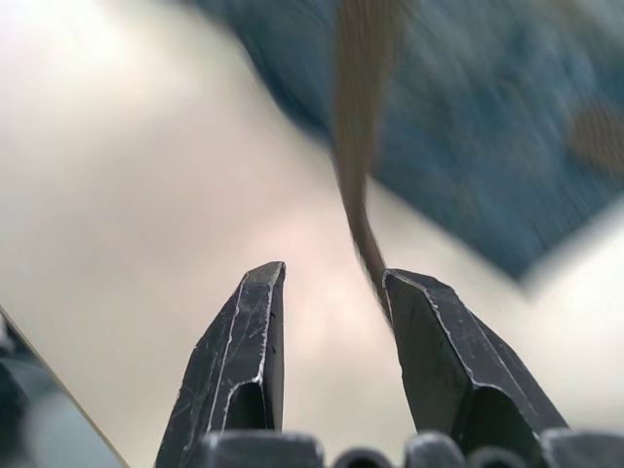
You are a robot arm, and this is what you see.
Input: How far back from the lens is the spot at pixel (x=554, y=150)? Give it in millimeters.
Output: About 198 mm.
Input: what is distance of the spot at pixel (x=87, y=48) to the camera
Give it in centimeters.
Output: I'd estimate 19.9 cm.
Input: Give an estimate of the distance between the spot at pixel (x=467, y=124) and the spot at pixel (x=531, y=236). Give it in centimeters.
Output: Roughly 6.5 cm.
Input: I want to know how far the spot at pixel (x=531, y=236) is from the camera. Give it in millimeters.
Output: Its depth is about 187 mm.
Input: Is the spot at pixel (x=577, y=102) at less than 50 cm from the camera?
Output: Yes
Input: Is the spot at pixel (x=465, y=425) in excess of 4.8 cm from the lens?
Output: Yes
